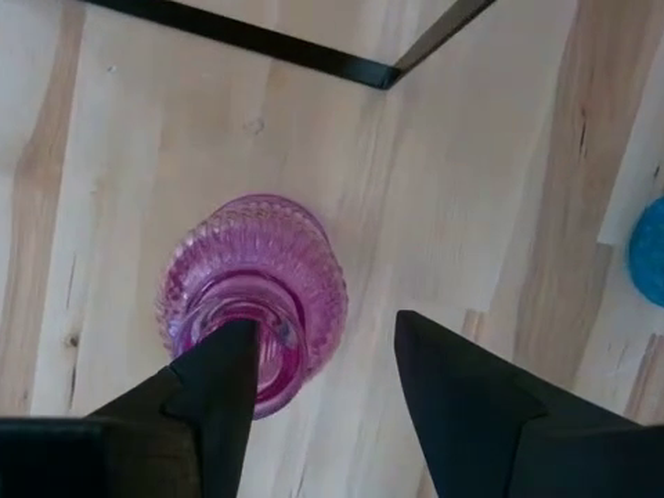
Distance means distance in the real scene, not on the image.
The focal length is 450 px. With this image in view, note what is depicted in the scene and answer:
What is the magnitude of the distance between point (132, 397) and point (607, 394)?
0.263 meters

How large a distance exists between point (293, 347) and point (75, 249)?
15.2cm

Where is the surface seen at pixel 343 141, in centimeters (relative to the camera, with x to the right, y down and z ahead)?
(0.5, -5.1, 21.6)

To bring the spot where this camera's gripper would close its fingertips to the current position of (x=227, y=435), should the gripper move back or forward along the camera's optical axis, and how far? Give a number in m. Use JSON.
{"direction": "back", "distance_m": 0.039}

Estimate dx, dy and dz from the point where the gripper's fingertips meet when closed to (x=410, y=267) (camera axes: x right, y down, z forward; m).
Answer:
(0.038, -0.011, 0.118)

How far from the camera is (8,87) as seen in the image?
0.194 meters

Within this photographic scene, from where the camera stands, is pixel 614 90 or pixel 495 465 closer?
pixel 495 465

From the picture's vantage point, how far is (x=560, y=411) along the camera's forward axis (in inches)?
2.48

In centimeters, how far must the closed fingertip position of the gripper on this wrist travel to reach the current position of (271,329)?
1.5

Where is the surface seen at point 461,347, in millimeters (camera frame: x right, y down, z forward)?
(24, 18, 85)

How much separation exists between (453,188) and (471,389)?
165mm

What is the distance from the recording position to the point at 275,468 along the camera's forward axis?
0.235m

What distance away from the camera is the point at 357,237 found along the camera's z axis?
0.732 ft

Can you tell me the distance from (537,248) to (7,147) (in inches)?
10.33

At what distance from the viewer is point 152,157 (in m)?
0.206

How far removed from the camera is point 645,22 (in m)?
0.224

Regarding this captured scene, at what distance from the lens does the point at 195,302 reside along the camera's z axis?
0.372 feet

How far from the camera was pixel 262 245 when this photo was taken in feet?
0.403

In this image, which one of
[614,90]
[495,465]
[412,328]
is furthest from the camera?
[614,90]

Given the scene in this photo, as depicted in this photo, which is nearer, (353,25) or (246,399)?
(246,399)

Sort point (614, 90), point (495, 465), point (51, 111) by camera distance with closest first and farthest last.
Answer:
point (495, 465) < point (51, 111) < point (614, 90)

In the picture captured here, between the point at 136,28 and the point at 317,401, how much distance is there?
0.661 feet

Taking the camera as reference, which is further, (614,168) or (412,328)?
(614,168)

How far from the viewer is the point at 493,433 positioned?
0.067 metres

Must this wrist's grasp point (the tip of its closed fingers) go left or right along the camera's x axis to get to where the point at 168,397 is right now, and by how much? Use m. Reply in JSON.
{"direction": "left", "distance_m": 0.024}

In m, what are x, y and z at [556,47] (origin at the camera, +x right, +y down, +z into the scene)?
(0.106, -0.095, 0.221)

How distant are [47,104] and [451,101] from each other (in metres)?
0.190
